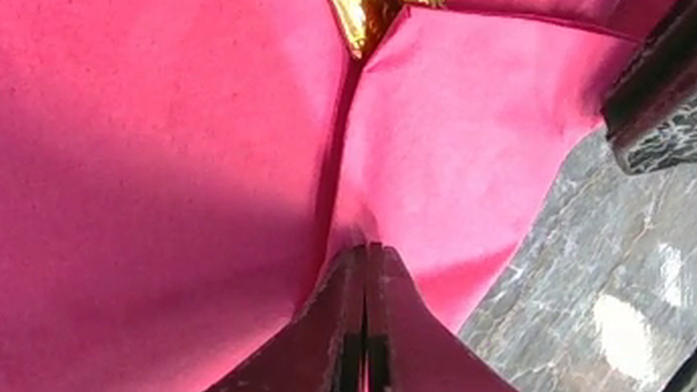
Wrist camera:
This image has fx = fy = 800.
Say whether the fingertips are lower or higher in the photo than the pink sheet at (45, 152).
The fingertips are lower in the photo.
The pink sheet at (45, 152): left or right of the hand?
That's left.
